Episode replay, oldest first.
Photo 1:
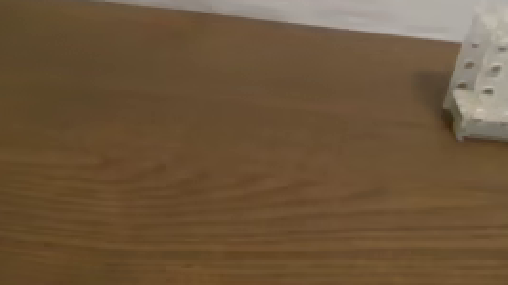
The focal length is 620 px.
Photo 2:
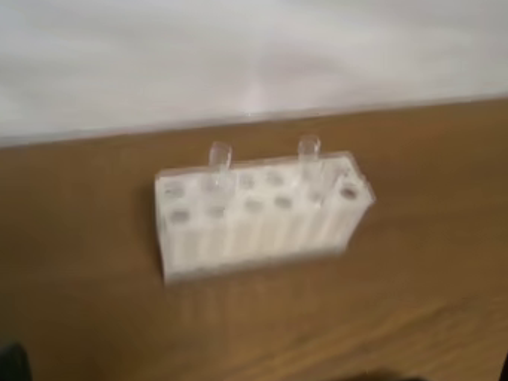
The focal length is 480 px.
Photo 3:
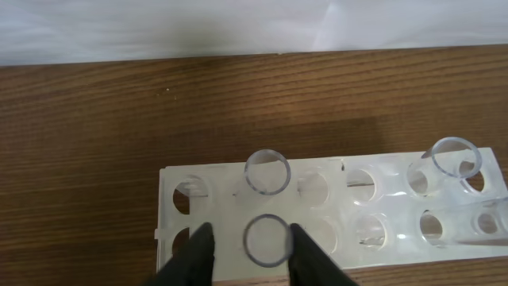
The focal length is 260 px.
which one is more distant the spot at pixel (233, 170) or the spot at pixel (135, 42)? the spot at pixel (135, 42)
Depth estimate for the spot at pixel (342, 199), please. 0.134 meters
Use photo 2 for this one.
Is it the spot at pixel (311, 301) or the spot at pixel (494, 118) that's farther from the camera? the spot at pixel (494, 118)
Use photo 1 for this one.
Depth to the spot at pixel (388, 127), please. 0.490 meters
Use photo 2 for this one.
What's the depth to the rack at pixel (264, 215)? 0.403 meters
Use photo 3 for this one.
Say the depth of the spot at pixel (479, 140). 0.246 meters
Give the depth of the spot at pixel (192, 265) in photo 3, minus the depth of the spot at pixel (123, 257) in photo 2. -0.383 meters
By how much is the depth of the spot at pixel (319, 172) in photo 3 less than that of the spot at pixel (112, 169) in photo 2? 0.370 meters
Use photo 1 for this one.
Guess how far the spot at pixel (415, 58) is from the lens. 0.600 meters
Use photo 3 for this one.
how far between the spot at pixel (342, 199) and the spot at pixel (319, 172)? 0.018 meters
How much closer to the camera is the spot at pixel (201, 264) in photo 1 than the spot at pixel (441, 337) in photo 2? 0.103 meters
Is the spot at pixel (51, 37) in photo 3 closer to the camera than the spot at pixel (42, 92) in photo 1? yes
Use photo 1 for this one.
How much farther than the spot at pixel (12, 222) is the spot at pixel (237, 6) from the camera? 0.276 meters
